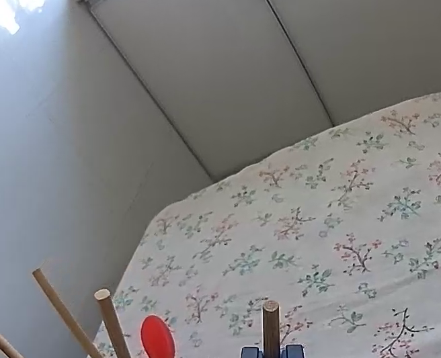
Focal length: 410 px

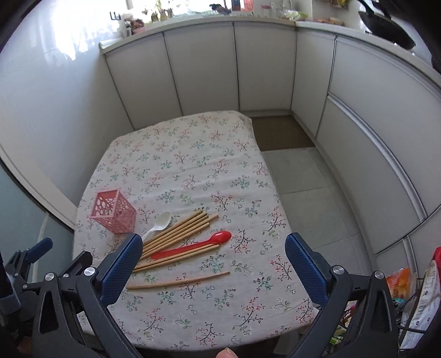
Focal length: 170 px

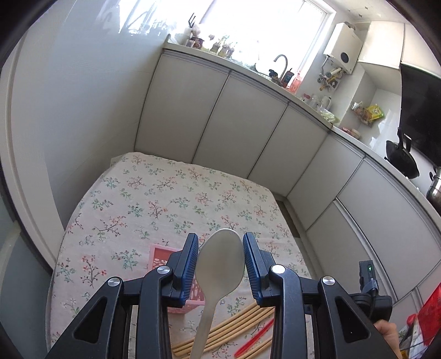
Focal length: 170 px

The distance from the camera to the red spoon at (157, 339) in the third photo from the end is 0.264 meters.
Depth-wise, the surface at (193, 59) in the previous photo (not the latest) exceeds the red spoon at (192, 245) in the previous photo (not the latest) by 0.445 meters.
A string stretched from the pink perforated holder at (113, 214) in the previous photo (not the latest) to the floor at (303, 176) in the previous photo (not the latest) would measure 0.882 meters.
